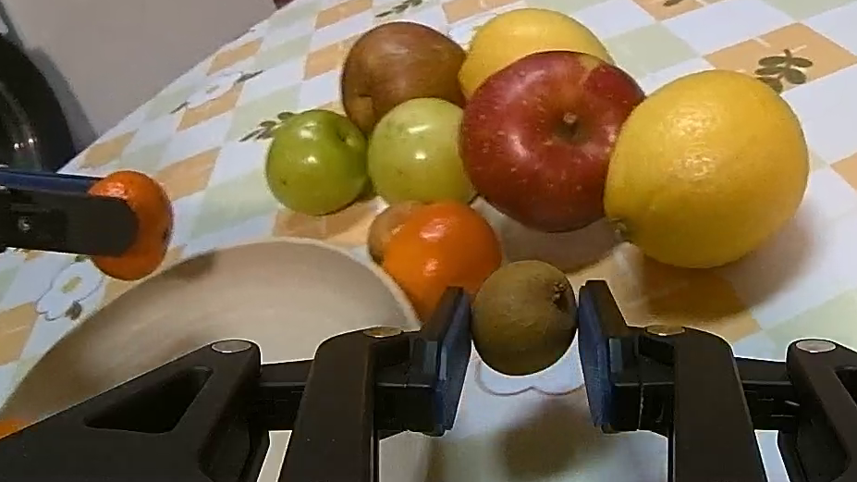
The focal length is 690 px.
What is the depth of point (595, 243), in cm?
23.6
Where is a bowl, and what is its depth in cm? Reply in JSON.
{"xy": [261, 298], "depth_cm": 24.4}
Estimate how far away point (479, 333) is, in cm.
13.4
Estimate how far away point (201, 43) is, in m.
1.256
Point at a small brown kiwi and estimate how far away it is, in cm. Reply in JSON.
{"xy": [524, 316], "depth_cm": 13.3}
